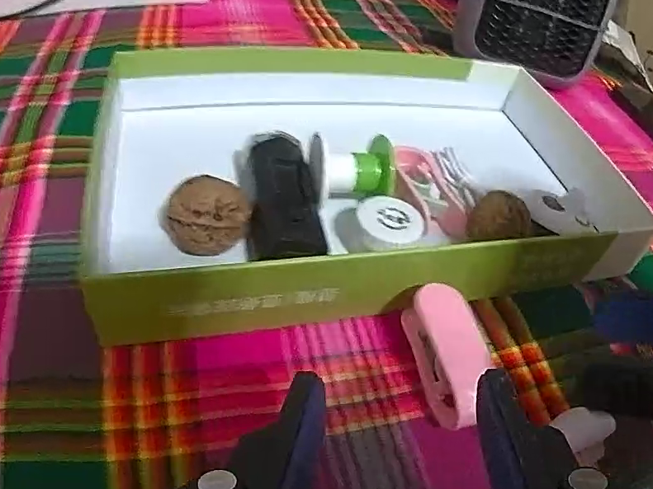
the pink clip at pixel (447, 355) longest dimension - 2 in.
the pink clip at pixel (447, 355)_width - 1 in.
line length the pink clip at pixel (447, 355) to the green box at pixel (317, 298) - 2 in.
